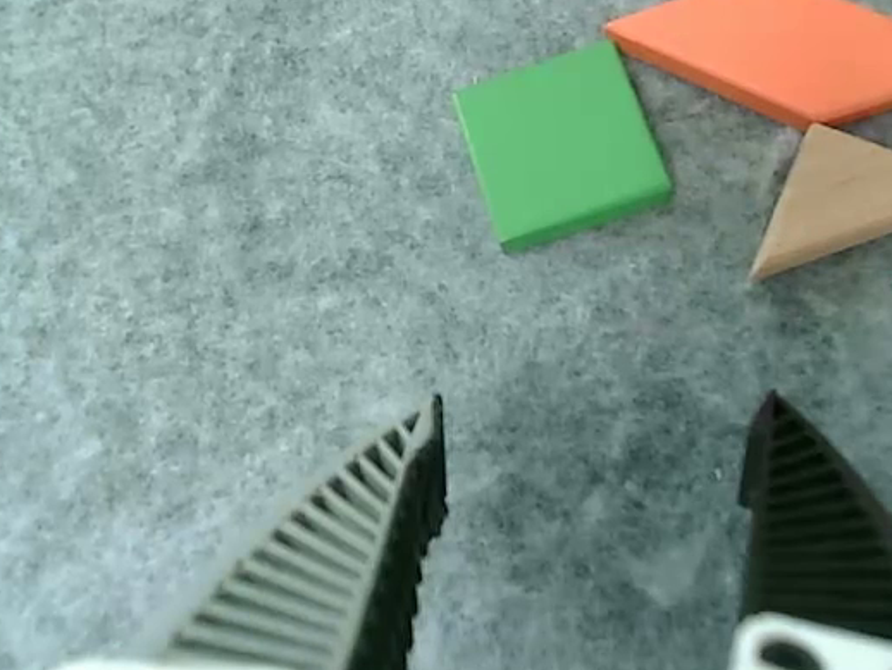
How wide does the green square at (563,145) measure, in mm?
About 32 mm, judging by the image.
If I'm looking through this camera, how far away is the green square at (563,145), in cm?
Somewhere near 14.3 cm.
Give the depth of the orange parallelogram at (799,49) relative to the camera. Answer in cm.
About 14.6 cm.
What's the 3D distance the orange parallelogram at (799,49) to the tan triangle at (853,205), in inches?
That's roughly 1.3 in.
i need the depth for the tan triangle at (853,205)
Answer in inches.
Estimated at 5.4 in.
